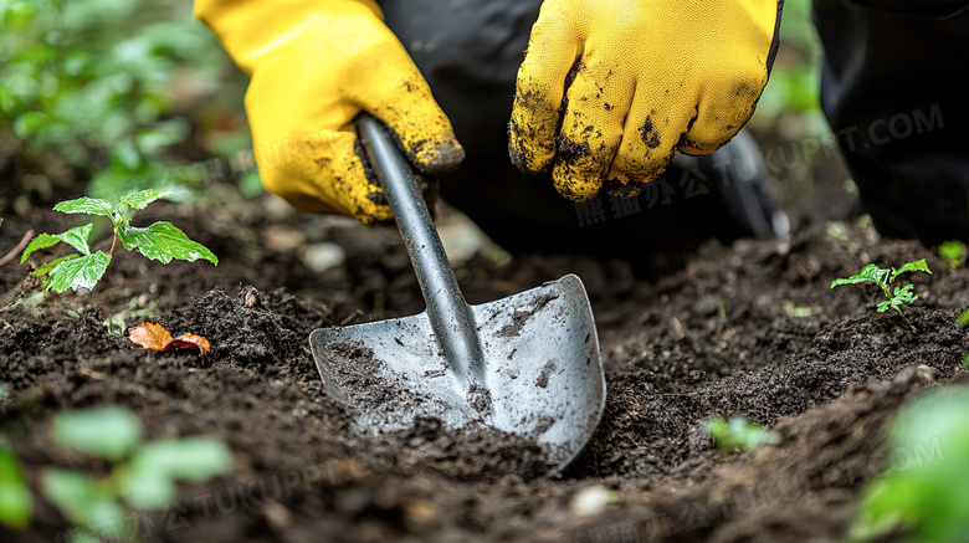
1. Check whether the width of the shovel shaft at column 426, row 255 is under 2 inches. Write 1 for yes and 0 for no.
1
